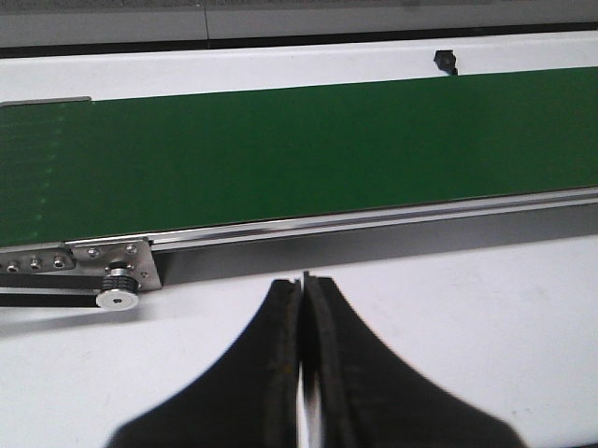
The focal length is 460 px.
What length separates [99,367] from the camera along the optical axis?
0.325 metres

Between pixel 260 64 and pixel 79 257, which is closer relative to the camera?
pixel 79 257

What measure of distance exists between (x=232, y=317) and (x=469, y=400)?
0.589ft

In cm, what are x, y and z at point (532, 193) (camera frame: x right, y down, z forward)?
(17.8, -0.7, 35.3)

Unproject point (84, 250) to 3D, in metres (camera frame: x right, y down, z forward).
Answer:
(-0.145, 0.032, 0.311)

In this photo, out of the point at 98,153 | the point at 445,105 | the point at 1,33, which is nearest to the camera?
the point at 98,153

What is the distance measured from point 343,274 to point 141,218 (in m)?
0.166

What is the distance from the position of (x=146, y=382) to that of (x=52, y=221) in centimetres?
12.8

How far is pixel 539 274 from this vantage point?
0.389m

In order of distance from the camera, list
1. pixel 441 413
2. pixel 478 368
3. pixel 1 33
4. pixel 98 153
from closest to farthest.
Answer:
pixel 441 413, pixel 478 368, pixel 98 153, pixel 1 33

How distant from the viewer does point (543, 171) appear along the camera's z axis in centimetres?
36.6

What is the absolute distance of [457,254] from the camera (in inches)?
15.71

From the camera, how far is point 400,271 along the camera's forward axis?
386 mm

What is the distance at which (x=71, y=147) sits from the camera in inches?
14.28

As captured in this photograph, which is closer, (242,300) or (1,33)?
(242,300)

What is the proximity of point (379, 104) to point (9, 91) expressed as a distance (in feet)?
1.331

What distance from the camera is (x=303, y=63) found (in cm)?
57.0

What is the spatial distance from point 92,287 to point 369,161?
222 millimetres

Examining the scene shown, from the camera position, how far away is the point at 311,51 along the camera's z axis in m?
0.585

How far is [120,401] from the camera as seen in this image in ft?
1.021

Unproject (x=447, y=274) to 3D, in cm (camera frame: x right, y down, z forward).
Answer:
(12.3, 6.0, 38.6)

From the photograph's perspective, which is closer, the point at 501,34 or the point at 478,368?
the point at 478,368

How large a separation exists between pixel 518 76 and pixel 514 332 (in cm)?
24.5
